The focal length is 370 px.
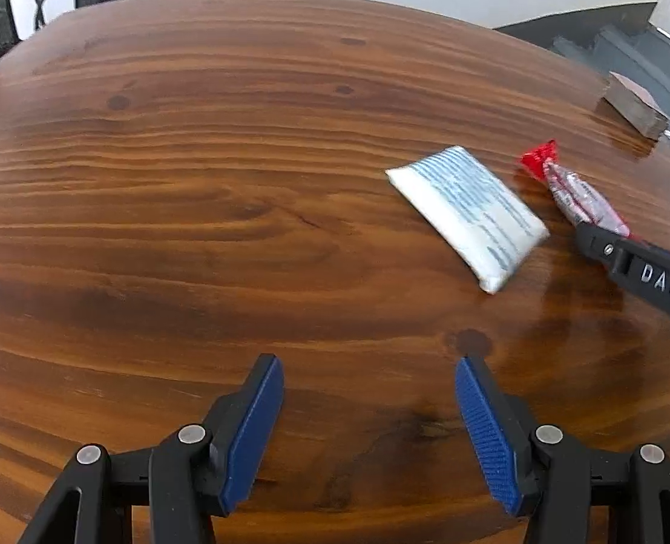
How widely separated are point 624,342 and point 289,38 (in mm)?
369

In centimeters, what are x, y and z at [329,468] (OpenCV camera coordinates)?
(-0.3, 6.7, 11.5)

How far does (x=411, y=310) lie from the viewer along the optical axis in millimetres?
155

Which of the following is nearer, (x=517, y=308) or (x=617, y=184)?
(x=517, y=308)

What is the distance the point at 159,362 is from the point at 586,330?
19.8 cm

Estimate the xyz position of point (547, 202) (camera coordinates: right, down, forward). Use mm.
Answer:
(139, -46, 213)

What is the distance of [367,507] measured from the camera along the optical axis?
0.108 metres

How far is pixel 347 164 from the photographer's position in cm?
20.3

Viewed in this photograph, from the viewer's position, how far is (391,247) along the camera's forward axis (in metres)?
0.173

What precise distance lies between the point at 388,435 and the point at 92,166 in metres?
0.212

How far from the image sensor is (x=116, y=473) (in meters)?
0.066

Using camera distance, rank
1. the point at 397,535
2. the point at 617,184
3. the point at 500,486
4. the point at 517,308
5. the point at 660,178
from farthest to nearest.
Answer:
the point at 660,178 → the point at 617,184 → the point at 517,308 → the point at 397,535 → the point at 500,486

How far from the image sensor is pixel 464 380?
0.347 ft

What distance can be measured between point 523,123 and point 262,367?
0.294m

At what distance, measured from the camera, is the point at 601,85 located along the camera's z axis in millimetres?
436

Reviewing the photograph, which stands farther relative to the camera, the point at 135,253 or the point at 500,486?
the point at 135,253

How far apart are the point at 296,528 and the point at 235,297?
91 mm

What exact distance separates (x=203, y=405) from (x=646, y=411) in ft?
0.690

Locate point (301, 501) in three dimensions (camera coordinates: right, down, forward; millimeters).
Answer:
(-13, 76, 107)

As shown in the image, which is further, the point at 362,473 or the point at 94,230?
the point at 94,230

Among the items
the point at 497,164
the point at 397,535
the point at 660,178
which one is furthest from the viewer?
the point at 660,178

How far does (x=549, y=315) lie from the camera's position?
0.162m

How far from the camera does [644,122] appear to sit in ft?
1.115
